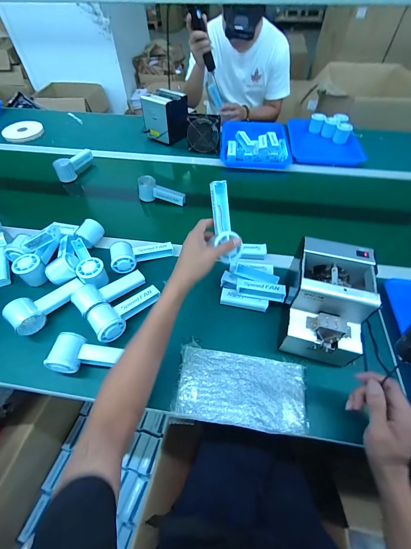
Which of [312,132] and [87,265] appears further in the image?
[312,132]

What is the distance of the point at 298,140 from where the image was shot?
1.103 m

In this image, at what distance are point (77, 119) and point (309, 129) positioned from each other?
1.039m

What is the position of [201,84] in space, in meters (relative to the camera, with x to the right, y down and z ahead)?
(-0.020, -0.832, 1.083)

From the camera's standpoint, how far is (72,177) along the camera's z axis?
0.862 m

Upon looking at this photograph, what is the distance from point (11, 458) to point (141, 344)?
627 mm

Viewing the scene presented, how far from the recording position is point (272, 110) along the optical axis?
1.246 meters

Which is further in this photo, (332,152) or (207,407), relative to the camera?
(332,152)

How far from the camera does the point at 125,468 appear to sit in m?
0.788

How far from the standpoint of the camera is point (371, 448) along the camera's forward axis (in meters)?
0.344

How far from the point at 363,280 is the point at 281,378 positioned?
0.767ft

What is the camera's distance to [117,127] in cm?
111.7

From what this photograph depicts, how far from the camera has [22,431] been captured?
2.295 ft

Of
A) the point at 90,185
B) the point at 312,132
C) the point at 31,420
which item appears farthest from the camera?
the point at 312,132

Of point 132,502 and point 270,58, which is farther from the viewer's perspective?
point 270,58

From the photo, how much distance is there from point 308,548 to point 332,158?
3.804 ft

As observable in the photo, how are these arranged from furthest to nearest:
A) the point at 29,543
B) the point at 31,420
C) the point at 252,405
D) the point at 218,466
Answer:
the point at 31,420, the point at 218,466, the point at 252,405, the point at 29,543

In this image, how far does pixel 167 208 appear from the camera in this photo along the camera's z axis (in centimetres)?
80.2

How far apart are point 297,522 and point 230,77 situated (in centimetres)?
153.3

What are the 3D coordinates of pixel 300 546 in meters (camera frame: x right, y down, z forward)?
(0.168, 0.481, 0.438)

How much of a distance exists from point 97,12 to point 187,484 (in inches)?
119.12

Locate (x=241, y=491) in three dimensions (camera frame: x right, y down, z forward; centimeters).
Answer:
(7.0, 42.2, 48.3)

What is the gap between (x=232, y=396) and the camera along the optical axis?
0.436 metres
